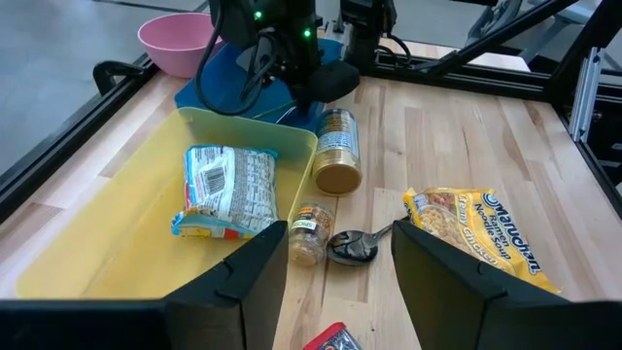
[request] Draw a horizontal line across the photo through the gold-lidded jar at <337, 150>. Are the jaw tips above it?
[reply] no
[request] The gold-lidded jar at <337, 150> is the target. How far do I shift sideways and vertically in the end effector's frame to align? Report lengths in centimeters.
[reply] 1.7 cm right / 4.0 cm down
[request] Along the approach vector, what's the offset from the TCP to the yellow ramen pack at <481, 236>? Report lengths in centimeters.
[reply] around 19.0 cm
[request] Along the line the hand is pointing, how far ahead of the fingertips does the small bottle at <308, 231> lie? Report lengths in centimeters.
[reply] around 18.2 cm
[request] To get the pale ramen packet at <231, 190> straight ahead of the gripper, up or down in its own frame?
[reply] down
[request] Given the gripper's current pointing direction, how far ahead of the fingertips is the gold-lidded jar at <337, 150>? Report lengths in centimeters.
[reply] around 26.3 cm
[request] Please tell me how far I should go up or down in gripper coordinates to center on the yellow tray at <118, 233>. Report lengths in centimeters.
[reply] 11.4 cm down
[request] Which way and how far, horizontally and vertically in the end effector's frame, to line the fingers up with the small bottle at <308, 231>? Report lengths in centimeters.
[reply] 1.6 cm left / 10.3 cm down
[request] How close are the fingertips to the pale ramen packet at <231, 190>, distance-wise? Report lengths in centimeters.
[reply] around 23.3 cm
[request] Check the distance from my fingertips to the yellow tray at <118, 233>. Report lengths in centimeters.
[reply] around 31.6 cm
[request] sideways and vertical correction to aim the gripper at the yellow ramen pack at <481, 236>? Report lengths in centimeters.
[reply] 16.4 cm right / 11.3 cm down
